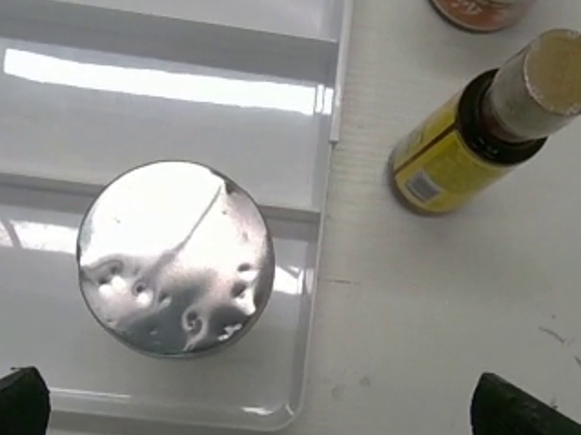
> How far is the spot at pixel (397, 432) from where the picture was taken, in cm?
35.4 cm
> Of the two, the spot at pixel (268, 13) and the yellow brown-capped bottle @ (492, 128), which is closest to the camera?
the yellow brown-capped bottle @ (492, 128)
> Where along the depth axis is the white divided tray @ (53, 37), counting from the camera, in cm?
36.2 cm
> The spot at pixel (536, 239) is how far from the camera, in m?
0.376 m
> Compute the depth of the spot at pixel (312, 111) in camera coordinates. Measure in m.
0.370 m
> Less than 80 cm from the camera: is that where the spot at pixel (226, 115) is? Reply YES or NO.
YES
